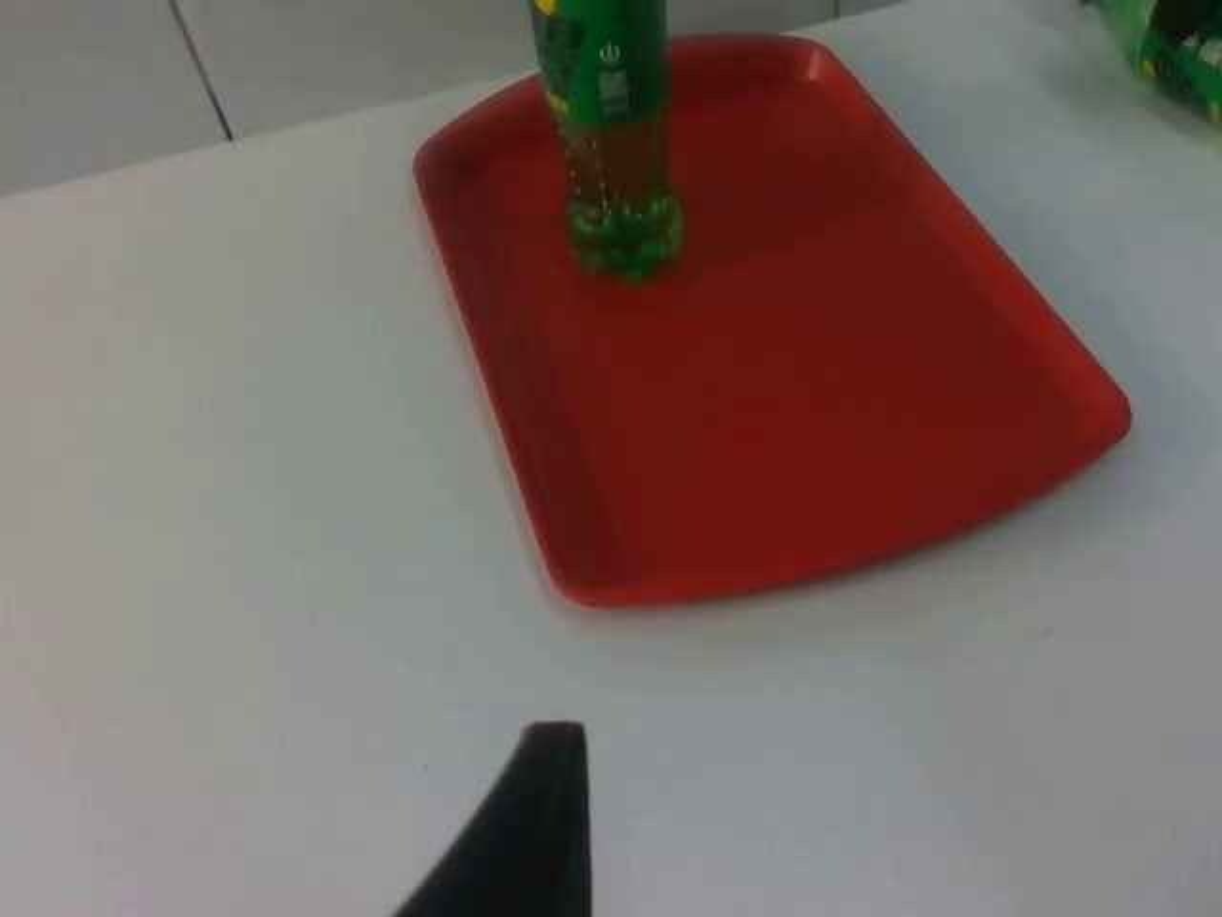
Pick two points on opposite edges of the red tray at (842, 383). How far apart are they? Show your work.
True span: about 25.6 cm
Opposite edges: (490, 393), (979, 226)
Span in pixels = sqrt((979 - 490)^2 + (393 - 226)^2) = 517 px
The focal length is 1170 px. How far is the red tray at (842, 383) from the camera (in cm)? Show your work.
Distance = focal length * true span / span in pixels = 1170 * 25.6 / 517 = 57.9 cm
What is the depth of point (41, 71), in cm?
65.1
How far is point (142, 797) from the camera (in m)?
0.441
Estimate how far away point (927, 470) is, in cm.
50.1
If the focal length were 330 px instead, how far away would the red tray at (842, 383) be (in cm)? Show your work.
Distance = focal length * true span / span in pixels = 330 * 25.6 / 517 = 16.3 cm
